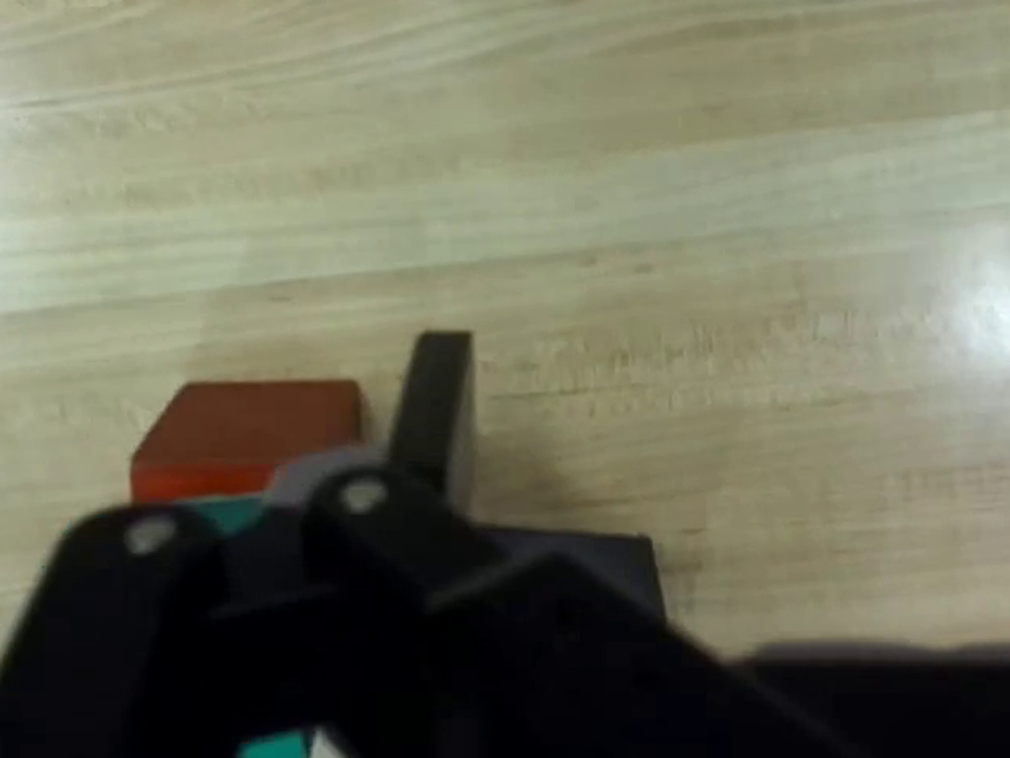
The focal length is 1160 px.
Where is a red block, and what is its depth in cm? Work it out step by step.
Location: (237, 428)
Edges: (139, 445), (364, 431)
Span in the image = √((364 - 139)² + (445 - 431)²) = 225 px
True span ≈ 5.7 cm
Distance from the camera = focal length × true span / span in the image = 1160 × 5.7 / 225 = 29.4 cm
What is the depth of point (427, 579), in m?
0.099
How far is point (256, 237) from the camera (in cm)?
31.8
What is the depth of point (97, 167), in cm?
31.2
